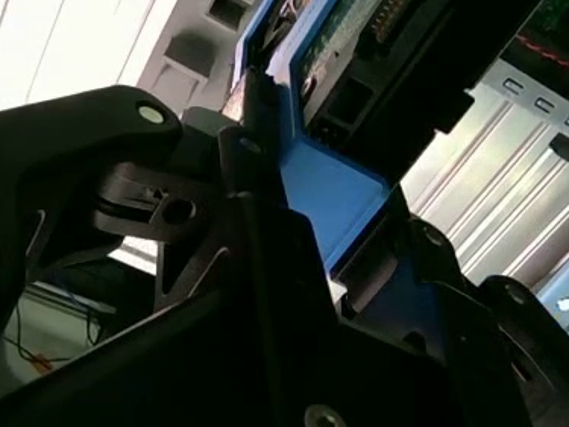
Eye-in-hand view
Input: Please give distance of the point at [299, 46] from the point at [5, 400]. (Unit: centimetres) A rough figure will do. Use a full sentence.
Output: A straight line from the point at [299, 46] to the point at [5, 400] would be 12 cm long.
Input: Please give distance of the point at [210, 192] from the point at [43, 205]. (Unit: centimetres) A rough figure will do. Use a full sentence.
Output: A straight line from the point at [210, 192] to the point at [43, 205] would be 3 cm long.
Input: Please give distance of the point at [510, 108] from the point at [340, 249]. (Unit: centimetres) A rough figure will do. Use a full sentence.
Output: A straight line from the point at [510, 108] to the point at [340, 249] would be 42 cm long.
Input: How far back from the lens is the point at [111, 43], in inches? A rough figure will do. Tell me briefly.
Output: The depth of the point at [111, 43] is 19 in.
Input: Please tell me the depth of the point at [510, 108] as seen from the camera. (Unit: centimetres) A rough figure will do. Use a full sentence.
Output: Along the camera's viewing axis, the point at [510, 108] is 51 cm out.
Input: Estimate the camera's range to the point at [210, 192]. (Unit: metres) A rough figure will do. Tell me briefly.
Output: The point at [210, 192] sits 0.11 m from the camera.
